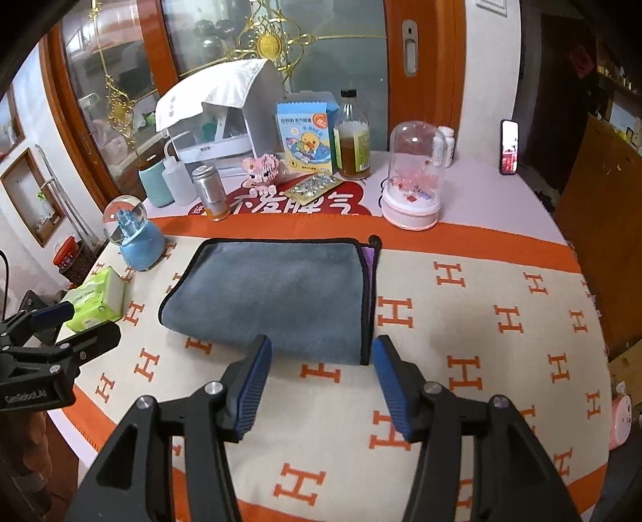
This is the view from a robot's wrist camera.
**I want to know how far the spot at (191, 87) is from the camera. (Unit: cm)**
About 38.5 cm

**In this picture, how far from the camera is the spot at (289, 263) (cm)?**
About 35.9 cm

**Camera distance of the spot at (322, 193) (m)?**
About 0.477 m

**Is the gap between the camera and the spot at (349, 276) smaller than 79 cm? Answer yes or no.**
Yes

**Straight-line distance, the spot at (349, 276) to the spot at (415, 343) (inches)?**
About 4.9 in

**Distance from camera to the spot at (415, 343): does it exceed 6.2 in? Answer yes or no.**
Yes

